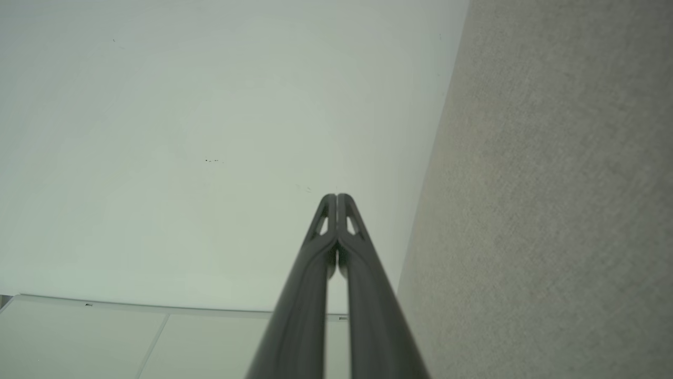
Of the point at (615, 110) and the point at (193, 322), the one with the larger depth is the point at (193, 322).
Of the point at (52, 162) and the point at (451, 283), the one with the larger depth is the point at (52, 162).
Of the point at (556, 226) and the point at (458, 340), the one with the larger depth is the point at (458, 340).
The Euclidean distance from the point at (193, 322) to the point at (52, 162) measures 564 millimetres.
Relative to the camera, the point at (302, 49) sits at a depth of 460 millimetres.
